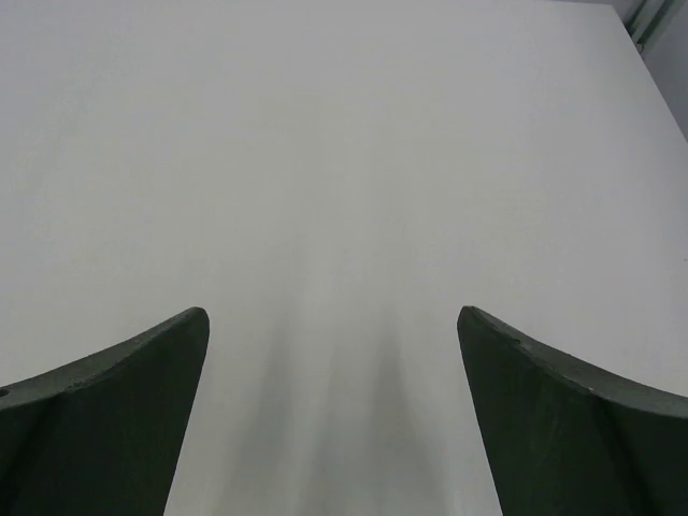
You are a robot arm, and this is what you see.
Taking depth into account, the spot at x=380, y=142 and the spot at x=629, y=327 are 20 cm apart.
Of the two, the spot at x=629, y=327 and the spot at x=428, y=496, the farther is the spot at x=629, y=327.
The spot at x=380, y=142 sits 31 cm from the camera.
